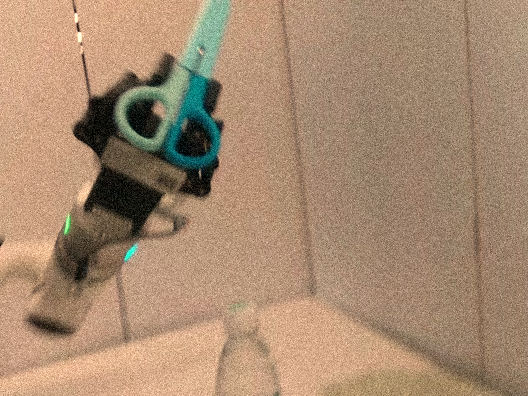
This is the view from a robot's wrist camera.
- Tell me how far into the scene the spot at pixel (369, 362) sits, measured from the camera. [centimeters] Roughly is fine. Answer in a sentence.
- In this image, the depth of the spot at pixel (369, 362) is roughly 74cm.
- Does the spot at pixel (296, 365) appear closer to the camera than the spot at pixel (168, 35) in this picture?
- Yep
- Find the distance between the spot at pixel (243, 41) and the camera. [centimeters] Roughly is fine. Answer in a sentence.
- The spot at pixel (243, 41) lies at roughly 91cm from the camera.
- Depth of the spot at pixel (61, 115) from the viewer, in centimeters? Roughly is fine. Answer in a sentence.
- The distance from the camera to the spot at pixel (61, 115) comes out to 79cm.
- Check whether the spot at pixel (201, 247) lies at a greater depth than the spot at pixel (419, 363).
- Yep
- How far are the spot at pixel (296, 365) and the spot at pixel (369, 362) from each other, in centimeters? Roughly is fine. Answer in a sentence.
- The distance from the spot at pixel (296, 365) to the spot at pixel (369, 362) is 11cm.
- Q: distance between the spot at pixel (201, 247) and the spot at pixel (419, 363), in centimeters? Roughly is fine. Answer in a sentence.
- As the crow flies, the spot at pixel (201, 247) to the spot at pixel (419, 363) is 41cm.
